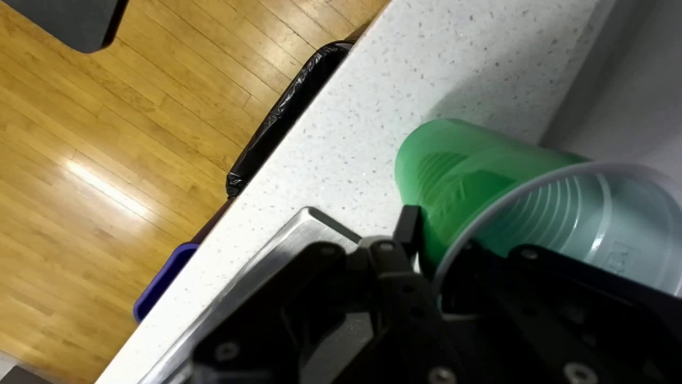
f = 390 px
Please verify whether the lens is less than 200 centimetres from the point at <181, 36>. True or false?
true
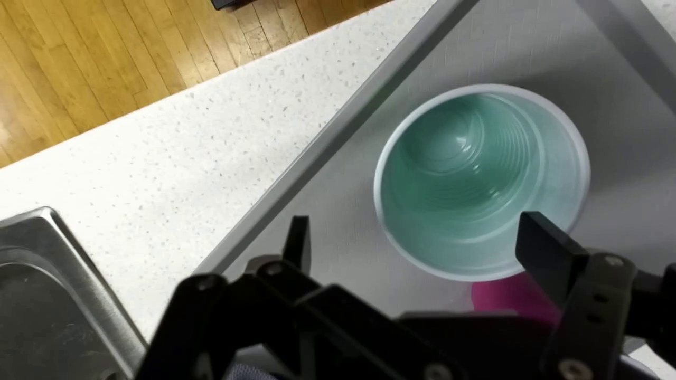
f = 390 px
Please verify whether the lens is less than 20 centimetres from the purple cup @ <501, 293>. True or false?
false
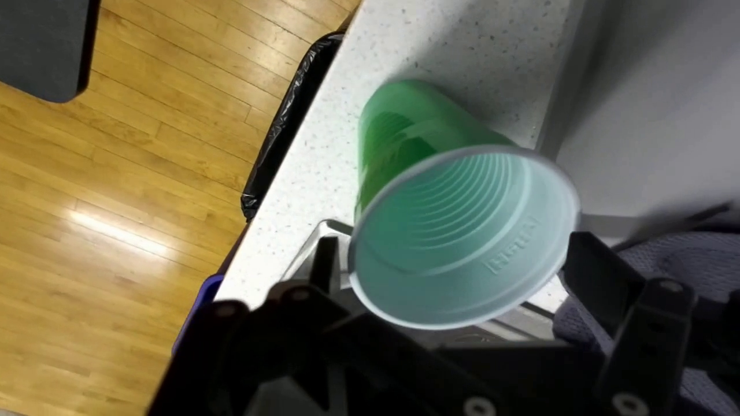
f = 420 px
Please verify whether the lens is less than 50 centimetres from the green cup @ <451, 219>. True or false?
true
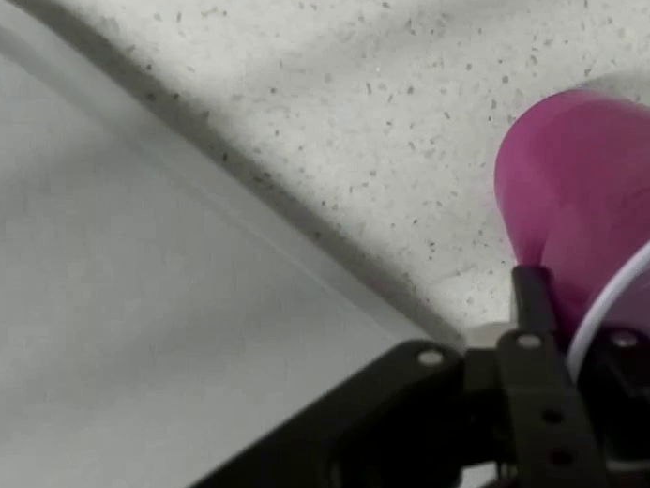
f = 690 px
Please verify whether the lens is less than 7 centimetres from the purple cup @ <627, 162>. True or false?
false
